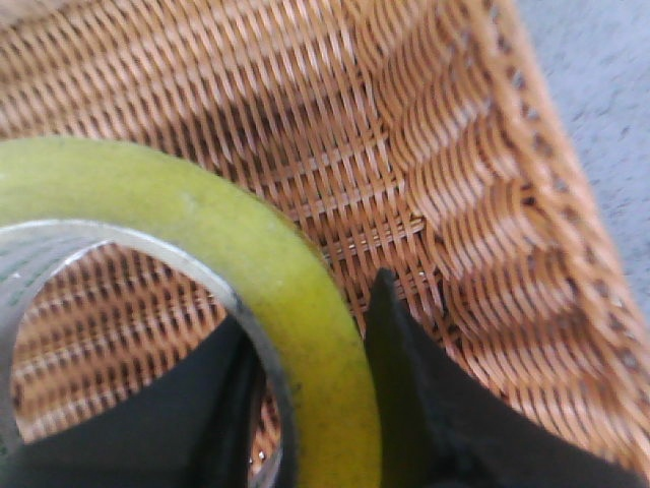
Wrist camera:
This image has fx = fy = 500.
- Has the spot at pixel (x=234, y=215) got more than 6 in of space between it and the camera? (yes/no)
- No
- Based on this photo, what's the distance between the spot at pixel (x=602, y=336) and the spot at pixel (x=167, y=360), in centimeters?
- ~15.2 cm
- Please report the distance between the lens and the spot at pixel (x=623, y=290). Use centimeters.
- ~13.9 cm
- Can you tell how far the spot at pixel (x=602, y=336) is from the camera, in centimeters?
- ~13.9 cm
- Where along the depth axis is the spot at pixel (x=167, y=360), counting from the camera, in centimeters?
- ~19.6 cm
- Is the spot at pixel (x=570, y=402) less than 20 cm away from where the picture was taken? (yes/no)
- Yes
